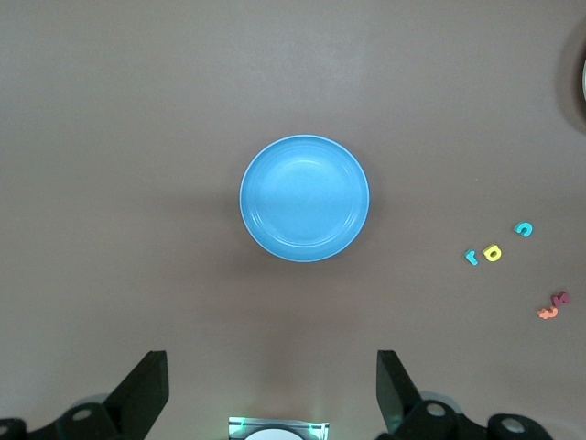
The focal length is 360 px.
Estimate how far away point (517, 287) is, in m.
0.61
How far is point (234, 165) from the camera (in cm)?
55.2
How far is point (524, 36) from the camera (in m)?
0.50
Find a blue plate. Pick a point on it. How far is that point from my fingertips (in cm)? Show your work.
Where the fingertips would meet: pixel (273, 358), depth ≈ 16.4 cm
Blue plate: pixel (304, 188), depth ≈ 55.5 cm
Ahead = object depth − fingertip depth = 55.5 − 16.4 = 39.1 cm
Right of the fingertips ≈ 2.4 cm
Down from the fingertips ≈ -11.8 cm
Distance = √(ahead² + right² + down²) = √(39.1² + 2.4² + (-11.8)²) = 40.9 cm
